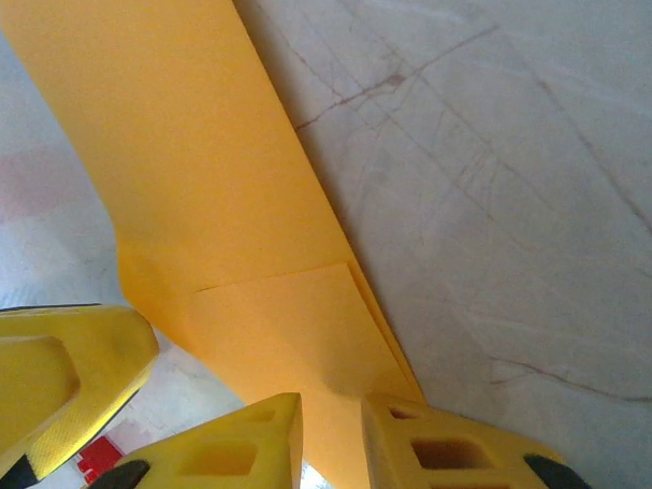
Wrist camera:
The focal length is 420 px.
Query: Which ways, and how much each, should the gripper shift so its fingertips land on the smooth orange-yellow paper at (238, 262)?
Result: You'd move 2.2 centimeters to the left, 2.8 centimeters up and 1.9 centimeters forward.
